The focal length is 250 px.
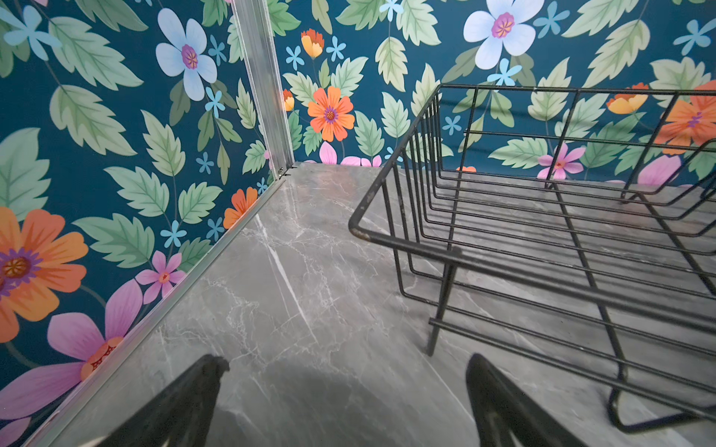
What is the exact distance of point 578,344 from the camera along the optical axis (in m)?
0.187

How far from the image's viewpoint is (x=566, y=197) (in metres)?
0.329

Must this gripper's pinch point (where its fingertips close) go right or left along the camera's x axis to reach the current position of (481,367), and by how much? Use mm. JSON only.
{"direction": "right", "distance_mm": 50}

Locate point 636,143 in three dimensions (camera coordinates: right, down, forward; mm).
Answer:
(408, -109, 347)

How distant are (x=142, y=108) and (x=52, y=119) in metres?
0.078

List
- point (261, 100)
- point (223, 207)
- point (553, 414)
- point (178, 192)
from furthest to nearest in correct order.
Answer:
point (261, 100)
point (223, 207)
point (178, 192)
point (553, 414)

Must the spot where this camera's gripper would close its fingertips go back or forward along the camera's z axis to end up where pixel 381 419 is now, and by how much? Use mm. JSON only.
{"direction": "forward", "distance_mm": 68}

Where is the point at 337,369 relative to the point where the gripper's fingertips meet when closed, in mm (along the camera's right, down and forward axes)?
(-4, 50, 93)

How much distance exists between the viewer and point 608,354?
18.1cm

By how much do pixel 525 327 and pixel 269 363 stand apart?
20.6 cm

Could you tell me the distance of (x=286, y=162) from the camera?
0.513 metres

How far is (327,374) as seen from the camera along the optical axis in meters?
0.185

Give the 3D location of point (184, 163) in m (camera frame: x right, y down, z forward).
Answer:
(-0.208, -0.077, 0.328)

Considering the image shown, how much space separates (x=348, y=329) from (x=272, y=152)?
38.8 centimetres

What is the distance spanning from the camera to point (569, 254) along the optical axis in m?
0.255

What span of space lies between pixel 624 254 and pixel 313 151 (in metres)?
0.457

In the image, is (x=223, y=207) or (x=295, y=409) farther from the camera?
(x=223, y=207)

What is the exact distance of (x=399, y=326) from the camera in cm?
20.9

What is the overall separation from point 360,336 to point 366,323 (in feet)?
0.041

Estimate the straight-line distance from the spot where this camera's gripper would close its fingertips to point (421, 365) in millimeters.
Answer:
117

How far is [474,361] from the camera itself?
95 mm

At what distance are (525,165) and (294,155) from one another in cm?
41.8

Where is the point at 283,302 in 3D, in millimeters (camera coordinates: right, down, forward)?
(-56, 67, 236)

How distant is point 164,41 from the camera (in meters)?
0.286

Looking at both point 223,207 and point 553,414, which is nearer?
point 553,414

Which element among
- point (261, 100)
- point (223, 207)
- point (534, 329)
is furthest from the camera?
point (261, 100)

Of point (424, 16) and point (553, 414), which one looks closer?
point (553, 414)
